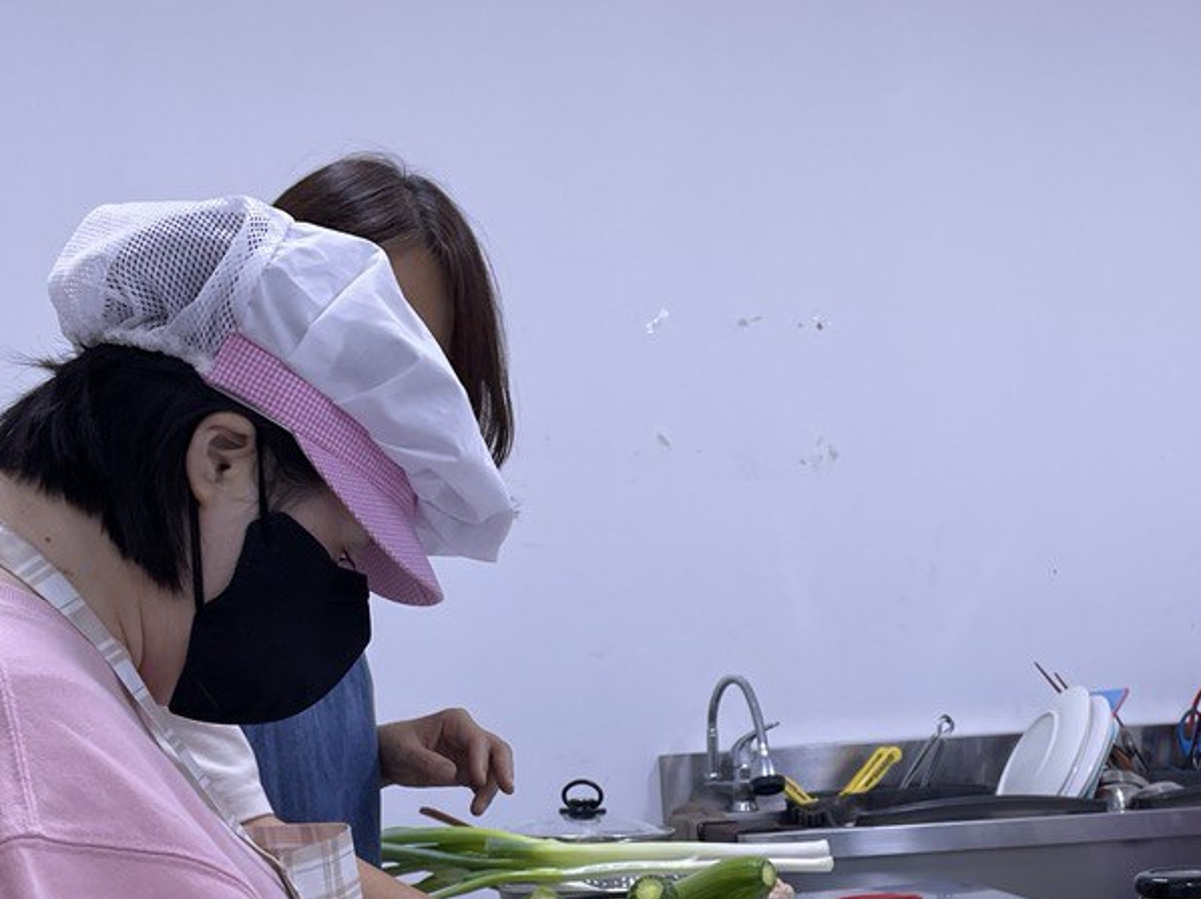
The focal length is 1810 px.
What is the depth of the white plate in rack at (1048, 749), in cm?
367.0
